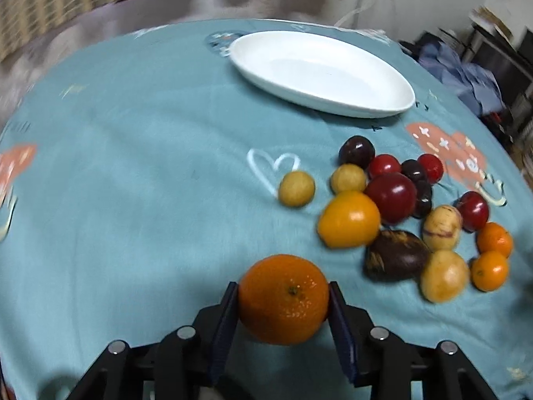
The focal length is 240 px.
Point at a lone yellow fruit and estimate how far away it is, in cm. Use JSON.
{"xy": [296, 188], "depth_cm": 16.1}
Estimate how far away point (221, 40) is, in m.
0.30
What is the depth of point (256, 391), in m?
0.11
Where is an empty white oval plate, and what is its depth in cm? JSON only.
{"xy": [321, 72], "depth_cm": 28.8}
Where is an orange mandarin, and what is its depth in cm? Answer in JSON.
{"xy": [284, 298], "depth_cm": 9.1}
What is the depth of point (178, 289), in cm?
13.0
